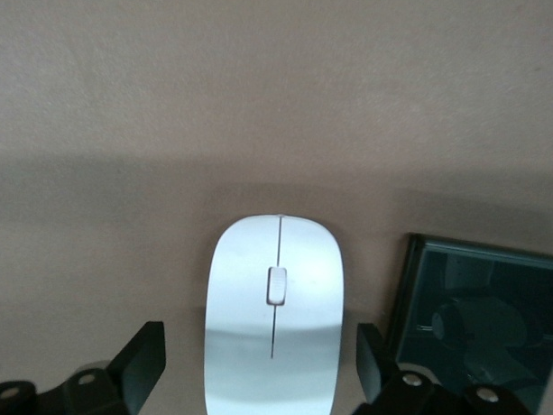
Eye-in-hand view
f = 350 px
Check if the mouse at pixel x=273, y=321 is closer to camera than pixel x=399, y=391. no
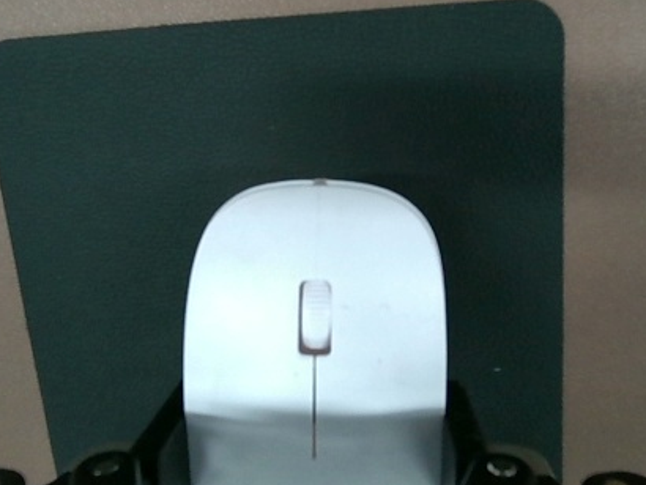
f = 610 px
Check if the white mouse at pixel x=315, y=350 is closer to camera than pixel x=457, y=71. yes
